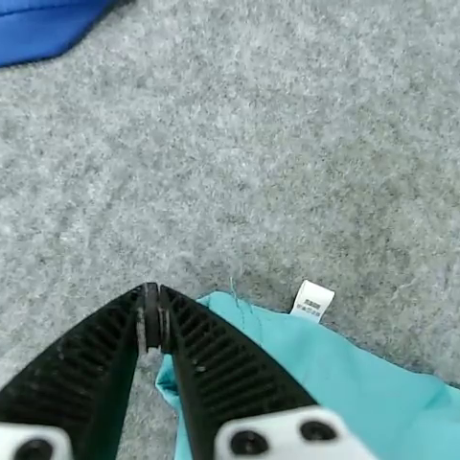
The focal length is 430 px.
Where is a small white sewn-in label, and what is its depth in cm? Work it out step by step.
Position in the image: (311, 300)
Opposite edges: (296, 296), (326, 308)
Size in pixels = √((326 − 296)² + (308 − 296)²) = 32 px
Physical size ≈ 1.3 cm
Depth = focal length × physical size / size in pixels = 430 × 1.3 / 32 = 17.5 cm
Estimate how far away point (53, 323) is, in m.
0.16
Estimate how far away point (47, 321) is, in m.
0.16
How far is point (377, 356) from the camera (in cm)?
17.5
